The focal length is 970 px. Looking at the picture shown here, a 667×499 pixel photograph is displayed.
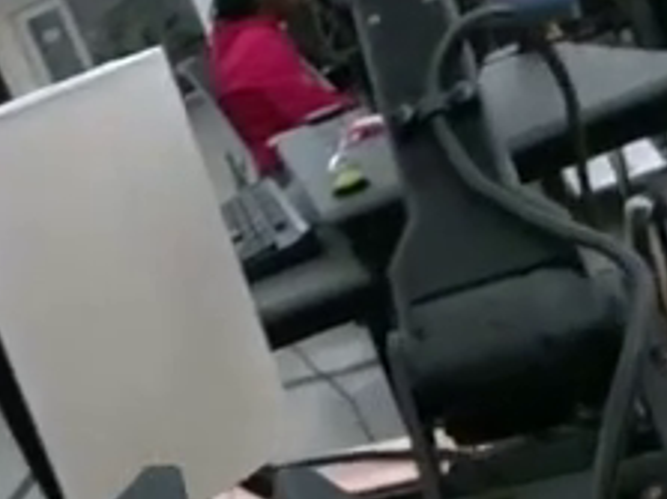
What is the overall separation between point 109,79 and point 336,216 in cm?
69.0

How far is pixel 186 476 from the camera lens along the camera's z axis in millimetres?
551

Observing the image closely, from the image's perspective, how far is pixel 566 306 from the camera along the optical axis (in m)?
0.33

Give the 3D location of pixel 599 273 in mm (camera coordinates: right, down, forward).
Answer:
(84, 9, 340)

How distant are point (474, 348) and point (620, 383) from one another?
0.04 metres

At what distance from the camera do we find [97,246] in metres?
0.52

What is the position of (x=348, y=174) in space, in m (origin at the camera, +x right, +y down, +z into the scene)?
(0.012, -0.088, 1.217)

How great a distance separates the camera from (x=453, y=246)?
354mm

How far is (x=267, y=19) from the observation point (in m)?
3.06

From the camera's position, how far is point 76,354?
1.735ft

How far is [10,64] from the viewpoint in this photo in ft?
16.74

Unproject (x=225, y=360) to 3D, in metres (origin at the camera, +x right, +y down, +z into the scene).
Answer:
(-0.064, 0.065, 0.563)

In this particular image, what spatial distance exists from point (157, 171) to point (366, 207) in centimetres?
65.1

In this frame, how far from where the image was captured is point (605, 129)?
45.97 inches

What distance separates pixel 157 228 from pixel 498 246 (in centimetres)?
24.0

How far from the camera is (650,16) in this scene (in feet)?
14.22

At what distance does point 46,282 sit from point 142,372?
7.5 cm
